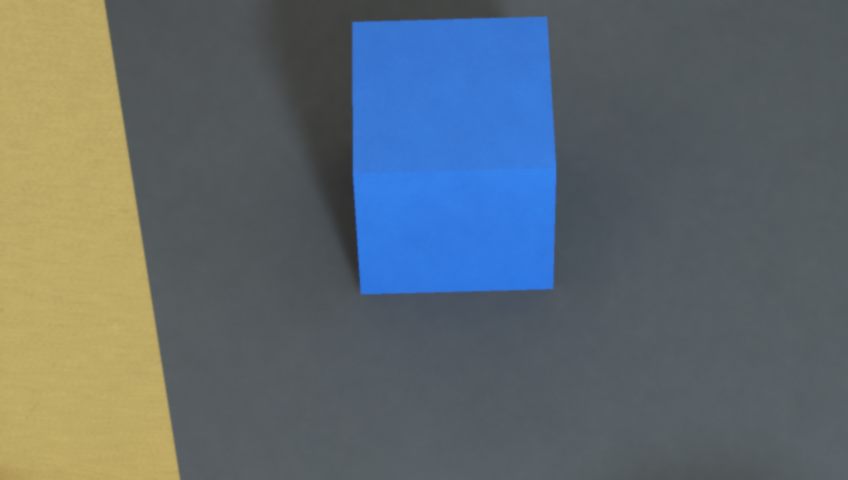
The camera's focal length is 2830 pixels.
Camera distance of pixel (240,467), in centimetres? 61.8 cm
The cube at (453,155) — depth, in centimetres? 61.4 cm
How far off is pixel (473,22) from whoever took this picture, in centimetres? 63.7 cm
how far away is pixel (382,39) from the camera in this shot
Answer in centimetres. 63.5 cm
